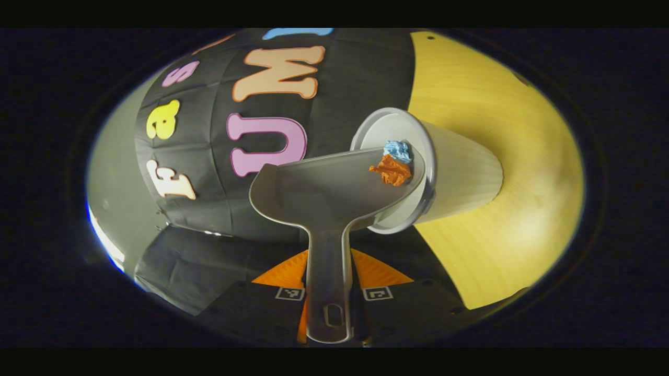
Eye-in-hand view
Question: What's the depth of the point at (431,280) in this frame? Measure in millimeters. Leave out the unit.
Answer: 69

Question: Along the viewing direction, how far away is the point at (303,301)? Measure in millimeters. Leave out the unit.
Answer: 61

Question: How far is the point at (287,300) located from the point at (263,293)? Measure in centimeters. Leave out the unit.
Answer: 1.4

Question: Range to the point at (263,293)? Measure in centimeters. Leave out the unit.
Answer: 6.3

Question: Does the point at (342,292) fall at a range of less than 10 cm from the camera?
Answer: yes

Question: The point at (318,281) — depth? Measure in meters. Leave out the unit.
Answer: 0.085

